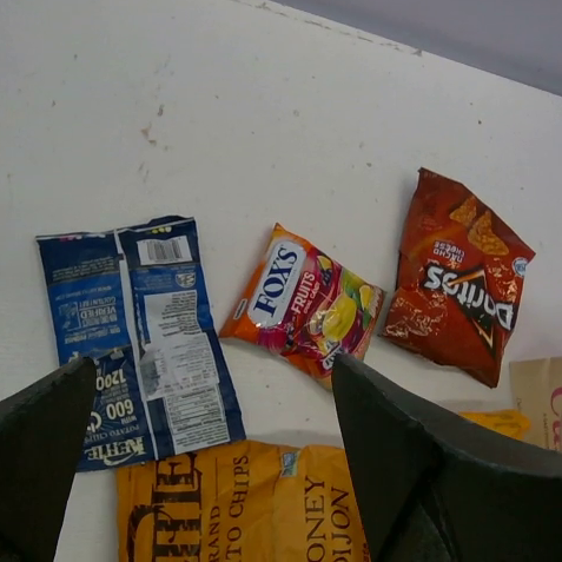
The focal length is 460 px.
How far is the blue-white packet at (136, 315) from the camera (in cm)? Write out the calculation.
Real span ≈ 20.3 cm
Edges: (121, 229), (162, 458)
Span in pixels = √((162 - 121)² + (458 - 229)²) = 233 px
Depth = focal length · real span / span in pixels = 460 · 20.3 / 233 = 40.1 cm
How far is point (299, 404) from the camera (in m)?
0.452
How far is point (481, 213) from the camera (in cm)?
53.6
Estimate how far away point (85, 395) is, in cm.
13.6
